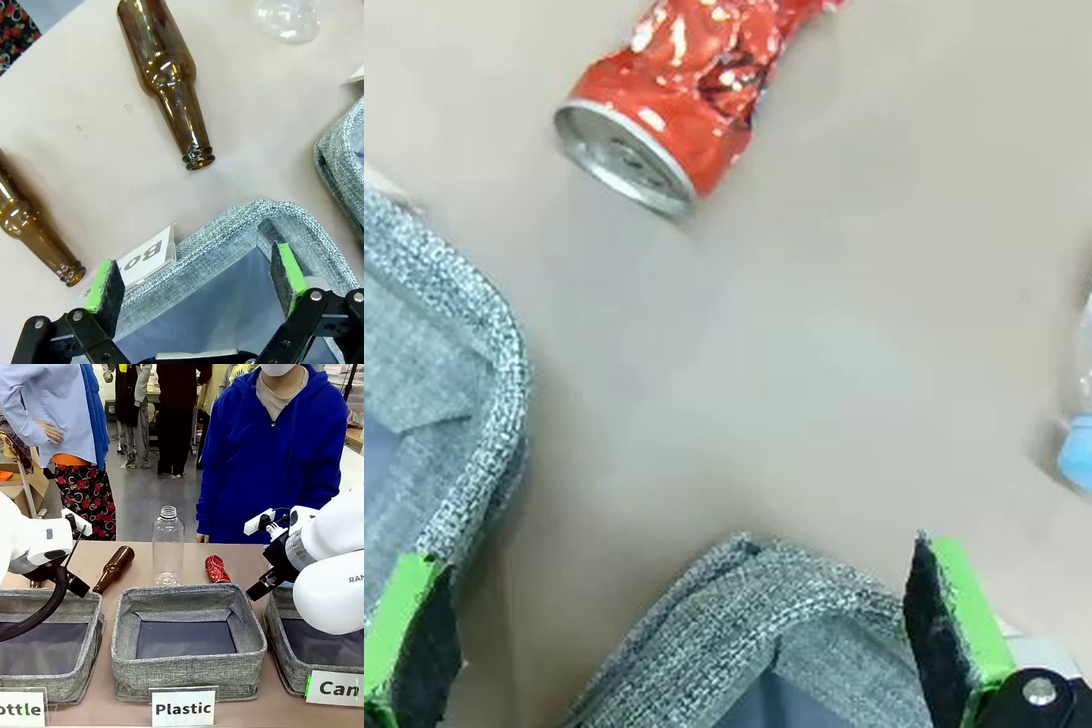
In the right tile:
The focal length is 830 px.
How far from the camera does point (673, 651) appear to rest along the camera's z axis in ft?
0.621

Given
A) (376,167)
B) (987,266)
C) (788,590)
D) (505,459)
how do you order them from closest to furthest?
1. (505,459)
2. (788,590)
3. (376,167)
4. (987,266)

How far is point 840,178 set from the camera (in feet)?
0.933

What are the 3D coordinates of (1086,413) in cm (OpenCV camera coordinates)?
(13.3, 1.9, 29.1)

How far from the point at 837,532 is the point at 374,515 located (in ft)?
0.482

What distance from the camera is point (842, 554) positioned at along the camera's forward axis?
0.271 metres

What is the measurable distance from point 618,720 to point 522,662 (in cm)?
8.1

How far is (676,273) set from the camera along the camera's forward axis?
26.8cm

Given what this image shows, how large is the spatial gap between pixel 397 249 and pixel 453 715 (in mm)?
154

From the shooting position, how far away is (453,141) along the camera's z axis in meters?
0.256

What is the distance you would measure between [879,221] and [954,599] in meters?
0.188

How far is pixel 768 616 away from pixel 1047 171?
0.705ft

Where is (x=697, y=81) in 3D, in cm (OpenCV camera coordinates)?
(-0.8, -8.1, 23.1)

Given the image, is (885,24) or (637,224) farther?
(885,24)

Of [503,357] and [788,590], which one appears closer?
[503,357]

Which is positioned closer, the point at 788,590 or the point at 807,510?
the point at 788,590

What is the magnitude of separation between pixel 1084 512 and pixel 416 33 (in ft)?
0.970

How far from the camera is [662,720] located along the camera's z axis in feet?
0.560

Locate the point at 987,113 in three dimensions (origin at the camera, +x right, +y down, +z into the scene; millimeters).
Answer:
(101, -95, 302)

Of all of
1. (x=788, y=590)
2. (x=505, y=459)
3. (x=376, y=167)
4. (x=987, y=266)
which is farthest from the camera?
(x=987, y=266)

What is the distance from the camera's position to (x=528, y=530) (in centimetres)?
24.9

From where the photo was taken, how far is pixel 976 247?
11.57 inches

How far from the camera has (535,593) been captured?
0.247 metres
